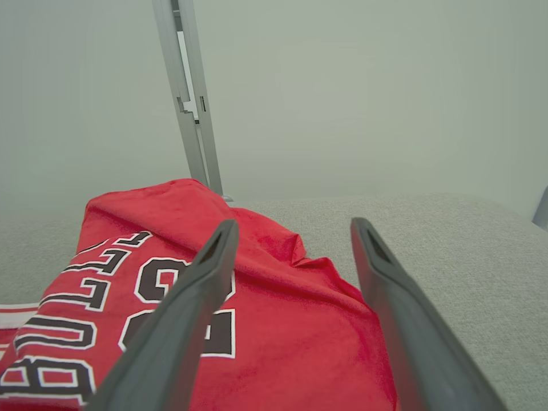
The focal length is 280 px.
From the camera's viewpoint, is the surface at (337, 350) closer in than the surface at (267, 23)? Yes.
From the camera's viewpoint, is the surface at (168, 278) closer in than the surface at (56, 158)? Yes.
From the camera's viewpoint, is the surface at (450, 256) closer in than the surface at (10, 119)? Yes.
So how far is the surface at (56, 158) from the surface at (450, 256) in centimeters? 89.3
depth from camera for the surface at (258, 96)
Give it in centimeters. 65.5
